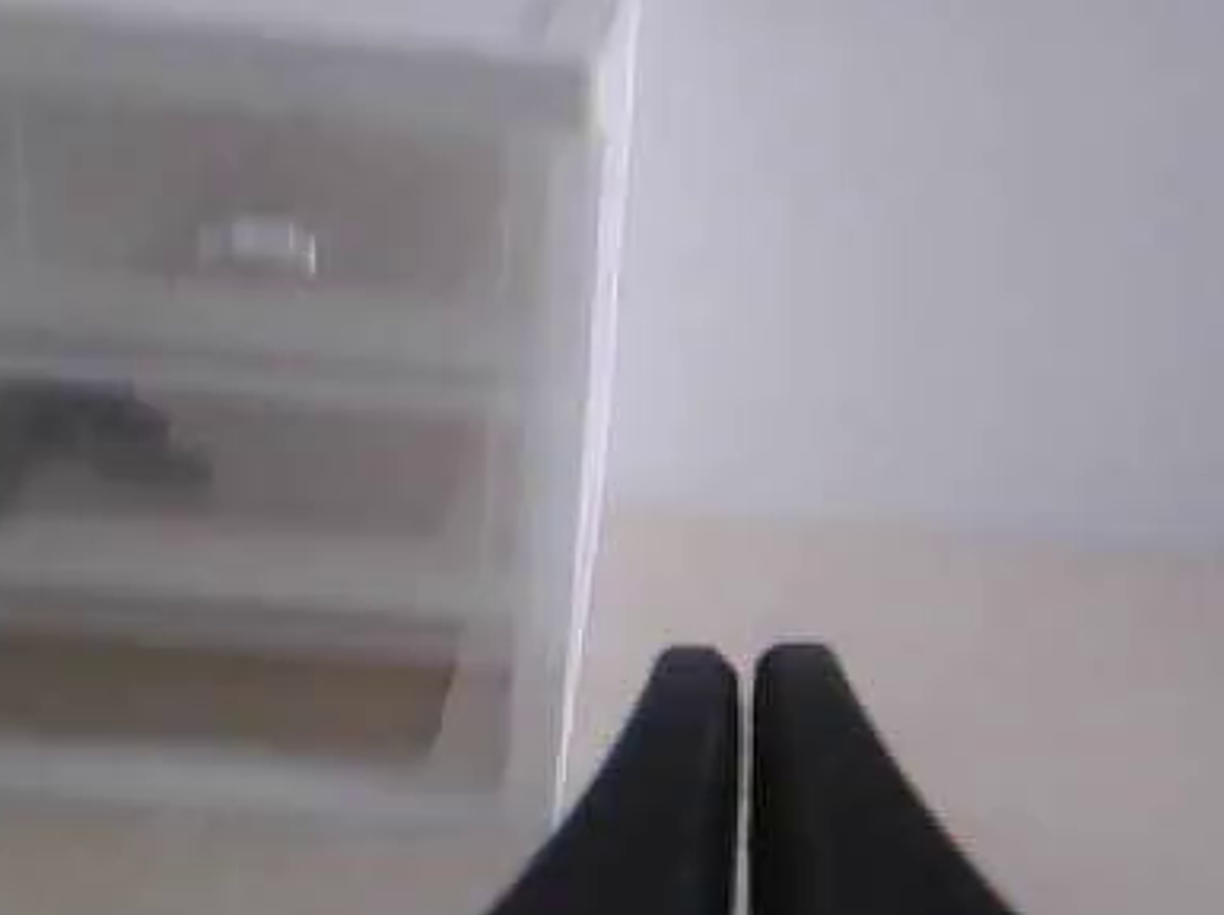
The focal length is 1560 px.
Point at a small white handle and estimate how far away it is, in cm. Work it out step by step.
Location: (259, 243)
Edges: (198, 237), (318, 250)
Size in pixels = √((318 − 198)² + (250 − 237)²) = 121 px
Actual size ≈ 3.3 cm
Distance from the camera = focal length × actual size / size in pixels = 1560 × 3.3 / 121 = 42.5 cm
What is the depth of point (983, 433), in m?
0.698
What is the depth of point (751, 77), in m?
0.638
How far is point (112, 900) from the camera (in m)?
0.425
